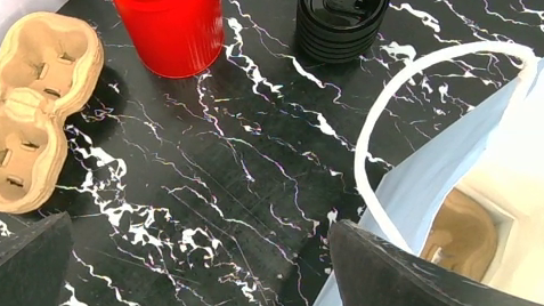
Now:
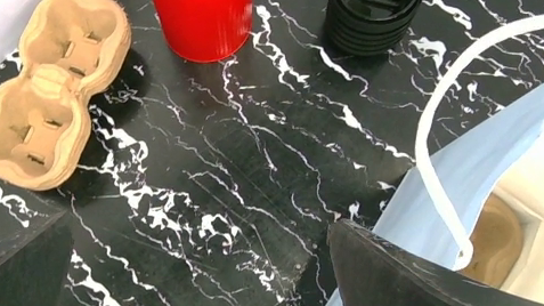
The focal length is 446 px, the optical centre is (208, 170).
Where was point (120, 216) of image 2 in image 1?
[101, 234]
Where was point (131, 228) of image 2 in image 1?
[113, 246]
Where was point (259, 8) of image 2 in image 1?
[230, 20]
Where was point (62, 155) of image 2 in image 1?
[39, 178]
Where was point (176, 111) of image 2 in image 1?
[152, 127]
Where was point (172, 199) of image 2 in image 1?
[152, 215]
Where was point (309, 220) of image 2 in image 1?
[289, 230]
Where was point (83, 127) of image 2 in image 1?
[59, 148]
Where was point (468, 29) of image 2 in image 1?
[436, 31]
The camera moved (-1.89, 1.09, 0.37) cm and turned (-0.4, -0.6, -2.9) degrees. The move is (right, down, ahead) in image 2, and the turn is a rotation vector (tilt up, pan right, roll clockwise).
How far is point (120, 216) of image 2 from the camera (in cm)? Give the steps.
In image 1: (101, 234)
Lens distortion: small
With the camera's turn undone = (101, 234) rotated by (0.4, 0.6, 2.9) degrees = (103, 225)
Shift in x = 103 - 120 = -17 px
Pixels from centre = 103 - 208 = -105 px
Depth = (focal length * move right - pixels from centre * move ahead) / shift = (446 * (-1.89) - (-105) * 0.37) / (-17) = (-842.94 - (-38.85)) / (-17) = -804.09 / (-17) = 47.3 cm
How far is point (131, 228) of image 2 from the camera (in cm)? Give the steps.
In image 1: (113, 246)
Lens distortion: small
With the camera's turn undone = (113, 246) rotated by (0.4, 0.6, 2.9) degrees = (114, 238)
Shift in x = 114 - 131 = -17 px
Pixels from centre = 114 - 208 = -94 px
Depth = (focal length * move right - pixels from centre * move ahead) / shift = (446 * (-1.89) - (-94) * 0.37) / (-17) = (-842.94 - (-34.78)) / (-17) = -808.16 / (-17) = 47.5 cm
